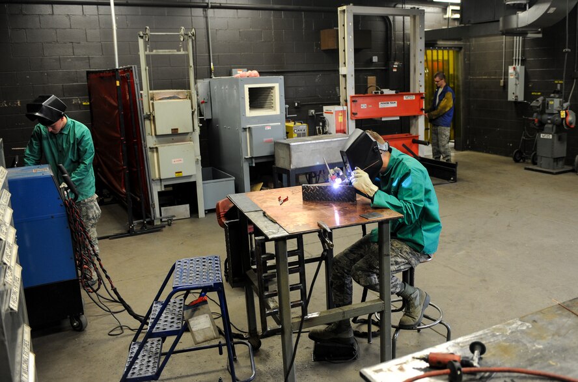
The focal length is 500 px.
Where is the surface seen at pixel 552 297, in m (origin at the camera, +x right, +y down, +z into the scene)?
(1.93, 0.78, 3.68)

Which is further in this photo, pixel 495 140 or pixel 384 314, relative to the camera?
pixel 495 140

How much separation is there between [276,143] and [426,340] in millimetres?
3521

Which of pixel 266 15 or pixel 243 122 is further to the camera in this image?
pixel 266 15

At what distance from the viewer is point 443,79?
8.16 metres

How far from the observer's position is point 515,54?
8922mm

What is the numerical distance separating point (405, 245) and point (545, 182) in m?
5.40

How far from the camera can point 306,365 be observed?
2.99 meters

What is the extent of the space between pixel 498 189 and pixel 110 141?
5336 millimetres

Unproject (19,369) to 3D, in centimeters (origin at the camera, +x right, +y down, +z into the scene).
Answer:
(-103, 68, 192)

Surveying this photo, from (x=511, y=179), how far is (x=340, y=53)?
3199 millimetres

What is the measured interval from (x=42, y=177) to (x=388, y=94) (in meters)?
5.35

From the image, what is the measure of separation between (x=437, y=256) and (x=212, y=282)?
2.65 m

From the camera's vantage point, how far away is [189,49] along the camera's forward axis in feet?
18.8

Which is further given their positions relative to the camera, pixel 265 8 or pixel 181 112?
pixel 265 8

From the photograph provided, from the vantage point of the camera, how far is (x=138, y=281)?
436 cm

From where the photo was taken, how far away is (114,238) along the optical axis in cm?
561

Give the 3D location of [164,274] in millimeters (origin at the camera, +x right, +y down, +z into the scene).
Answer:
(-1113, 744, 4477)

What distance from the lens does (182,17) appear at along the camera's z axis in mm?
7531

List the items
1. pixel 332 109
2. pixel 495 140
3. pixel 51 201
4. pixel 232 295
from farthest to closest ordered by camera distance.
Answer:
pixel 495 140 → pixel 332 109 → pixel 232 295 → pixel 51 201

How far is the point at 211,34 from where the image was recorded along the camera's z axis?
25.4 feet

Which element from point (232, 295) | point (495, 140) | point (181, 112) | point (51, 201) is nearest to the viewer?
point (51, 201)

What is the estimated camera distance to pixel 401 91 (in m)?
9.76
